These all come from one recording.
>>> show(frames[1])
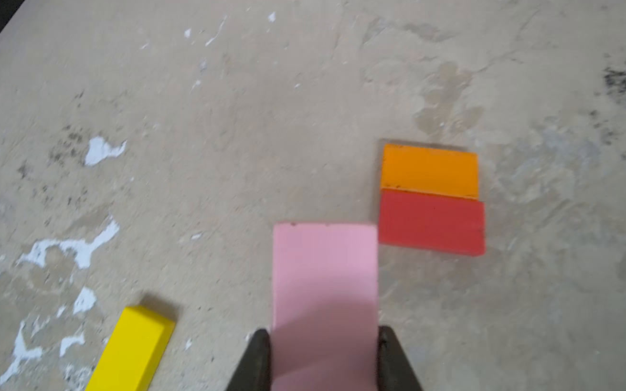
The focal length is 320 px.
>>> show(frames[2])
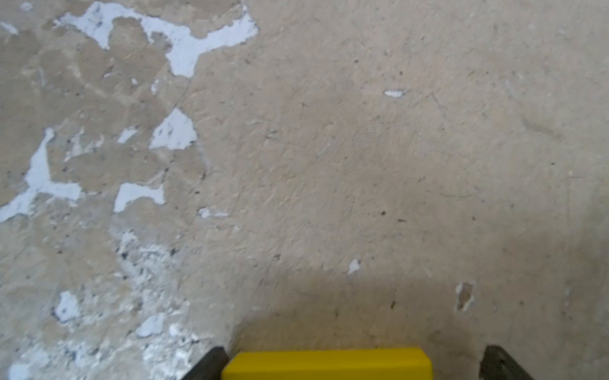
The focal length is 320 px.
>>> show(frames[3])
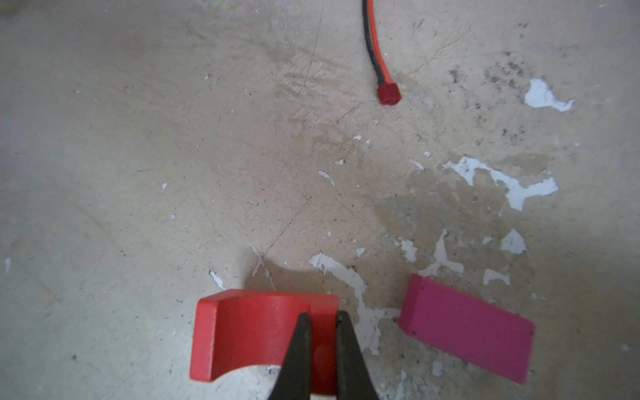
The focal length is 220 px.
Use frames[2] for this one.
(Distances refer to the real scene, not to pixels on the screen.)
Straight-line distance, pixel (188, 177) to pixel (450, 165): 9.1 centimeters.
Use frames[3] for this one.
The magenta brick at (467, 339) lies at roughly 11.4 centimeters from the camera.
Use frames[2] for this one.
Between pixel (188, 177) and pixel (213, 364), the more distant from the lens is pixel (188, 177).
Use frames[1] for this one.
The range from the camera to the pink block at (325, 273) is 8.6 centimeters.
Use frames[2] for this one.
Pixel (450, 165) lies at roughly 10.7 centimeters from the camera.
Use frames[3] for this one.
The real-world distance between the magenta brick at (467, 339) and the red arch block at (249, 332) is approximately 10.8 centimeters.
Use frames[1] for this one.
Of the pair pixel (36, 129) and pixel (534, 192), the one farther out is pixel (36, 129).
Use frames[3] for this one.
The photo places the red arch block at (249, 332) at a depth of 10.0 centimeters.
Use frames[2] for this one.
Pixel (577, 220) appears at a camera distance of 9.9 centimeters.
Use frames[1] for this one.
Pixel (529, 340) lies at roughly 18.5 centimeters from the camera.
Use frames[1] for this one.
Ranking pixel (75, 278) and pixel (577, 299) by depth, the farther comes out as pixel (75, 278).
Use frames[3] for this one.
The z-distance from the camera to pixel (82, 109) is 15.8 centimeters.
